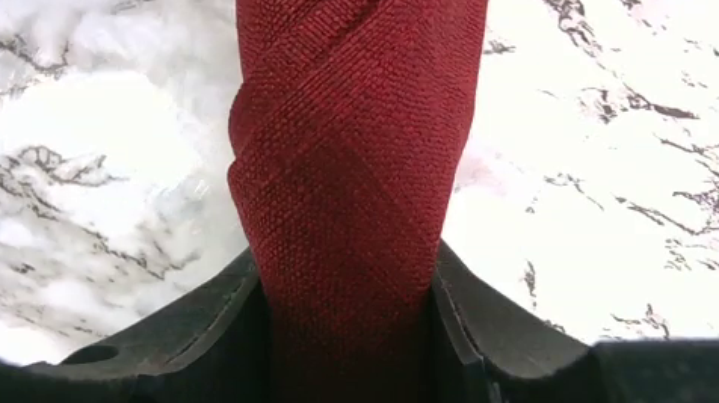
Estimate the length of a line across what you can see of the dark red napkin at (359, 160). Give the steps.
Real span ≈ 3.8 cm
Opposite edges: (237, 157), (457, 163)
Apparent span = √((457 - 237)² + (163 - 157)²) = 220 px
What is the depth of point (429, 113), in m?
0.10
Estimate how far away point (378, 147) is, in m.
0.09
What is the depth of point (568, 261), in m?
0.17
